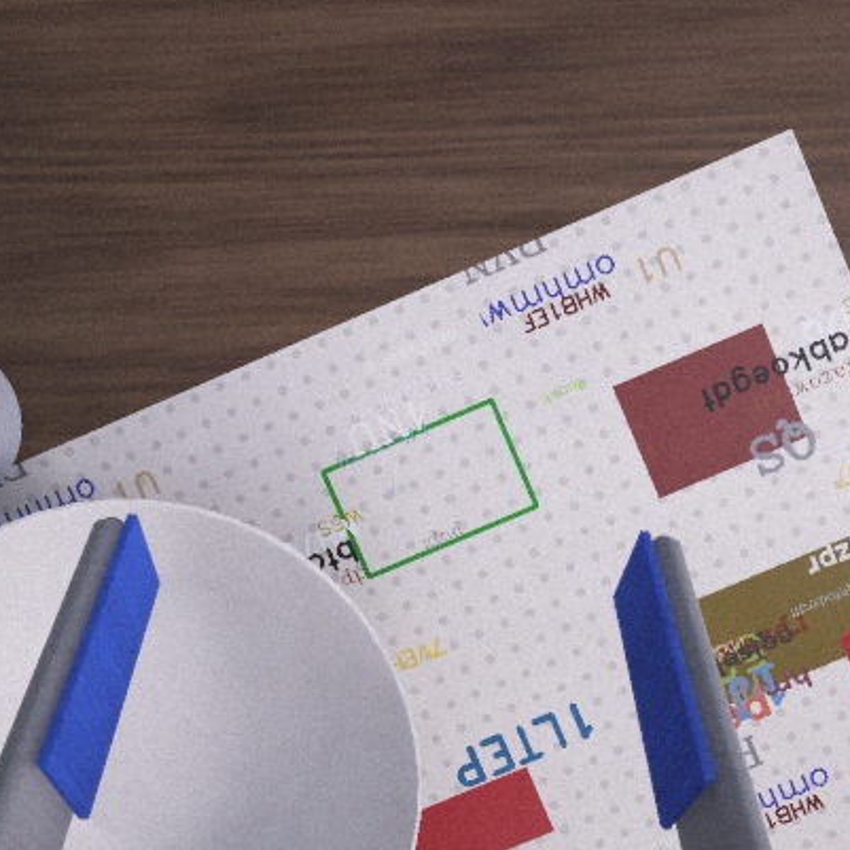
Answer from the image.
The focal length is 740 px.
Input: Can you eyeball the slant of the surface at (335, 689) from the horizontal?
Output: About 38 deg
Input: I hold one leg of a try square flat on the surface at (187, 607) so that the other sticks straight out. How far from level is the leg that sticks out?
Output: About 90 deg
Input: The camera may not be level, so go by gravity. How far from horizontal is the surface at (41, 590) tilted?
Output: About 40 deg
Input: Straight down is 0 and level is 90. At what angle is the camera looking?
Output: About 8 deg
